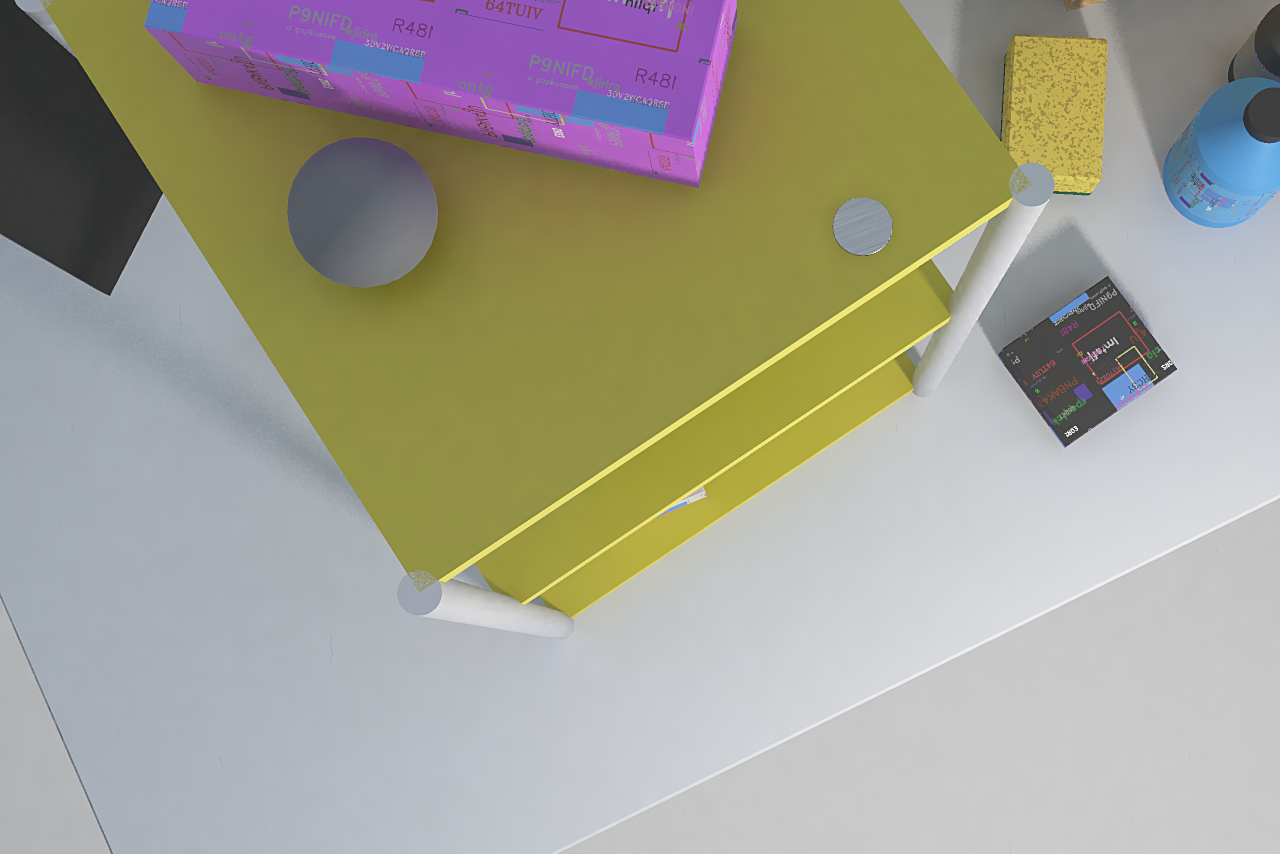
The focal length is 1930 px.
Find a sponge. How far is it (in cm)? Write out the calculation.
Location: (1056, 107)
Edges: (1002, 112), (1103, 117)
Apparent size = √((1103 − 1002)² + (117 − 112)²) = 101 px
Actual size ≈ 6.4 cm
Distance from the camera = focal length × actual size / apparent size = 1930 × 6.4 / 101 = 122.3 cm
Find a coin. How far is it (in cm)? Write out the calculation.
Location: (862, 226)
Edges: (833, 226), (892, 226)
Apparent size = 892 − 833 = 59 px
Actual size ≈ 2.3 cm
Distance from the camera = focal length × actual size / apparent size = 1930 × 2.3 / 59 = 75.2 cm
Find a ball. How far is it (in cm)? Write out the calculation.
Location: (362, 212)
Edges: (287, 212), (437, 212)
Apparent size = 437 − 287 = 150 px
Actual size ≈ 5.5 cm
Distance from the camera = focal length × actual size / apparent size = 1930 × 5.5 / 150 = 70.8 cm
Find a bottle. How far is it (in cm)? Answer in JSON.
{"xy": [1227, 155], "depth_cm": 115.4}
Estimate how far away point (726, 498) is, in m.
1.244
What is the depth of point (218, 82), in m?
0.766
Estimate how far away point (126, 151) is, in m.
1.097
